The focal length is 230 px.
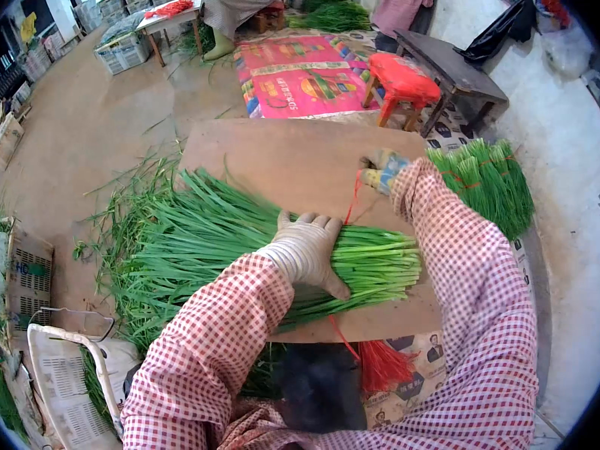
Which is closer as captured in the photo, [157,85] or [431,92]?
[431,92]

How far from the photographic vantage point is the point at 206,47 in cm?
124.6

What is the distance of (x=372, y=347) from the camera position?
0.686 m

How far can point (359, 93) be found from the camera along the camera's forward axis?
1.114m

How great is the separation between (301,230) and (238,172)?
0.213 metres

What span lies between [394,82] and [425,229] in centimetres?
76.5

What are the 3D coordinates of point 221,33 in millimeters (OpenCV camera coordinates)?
(-509, -1296, 1079)

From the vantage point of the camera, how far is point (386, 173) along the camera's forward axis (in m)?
0.312

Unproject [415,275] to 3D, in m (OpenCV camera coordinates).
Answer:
(0.189, 0.082, 0.335)

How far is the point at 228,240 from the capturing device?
36.7cm

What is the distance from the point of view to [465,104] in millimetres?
1069

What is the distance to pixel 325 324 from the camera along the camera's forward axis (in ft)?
1.222

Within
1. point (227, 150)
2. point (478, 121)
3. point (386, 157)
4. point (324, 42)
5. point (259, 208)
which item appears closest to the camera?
point (386, 157)

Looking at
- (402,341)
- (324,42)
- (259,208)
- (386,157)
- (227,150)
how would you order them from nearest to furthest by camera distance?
(386,157) < (259,208) < (227,150) < (402,341) < (324,42)

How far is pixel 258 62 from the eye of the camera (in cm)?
116.8

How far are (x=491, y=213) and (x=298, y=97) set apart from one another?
1.110 meters

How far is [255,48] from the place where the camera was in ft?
4.066

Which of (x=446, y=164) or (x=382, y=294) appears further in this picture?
(x=446, y=164)

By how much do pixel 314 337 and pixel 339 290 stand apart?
0.109 meters

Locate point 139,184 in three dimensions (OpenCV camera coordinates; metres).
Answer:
(-0.750, -0.188, 0.873)

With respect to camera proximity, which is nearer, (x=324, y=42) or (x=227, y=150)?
(x=227, y=150)

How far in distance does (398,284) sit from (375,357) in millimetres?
494

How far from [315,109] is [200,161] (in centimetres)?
77.2
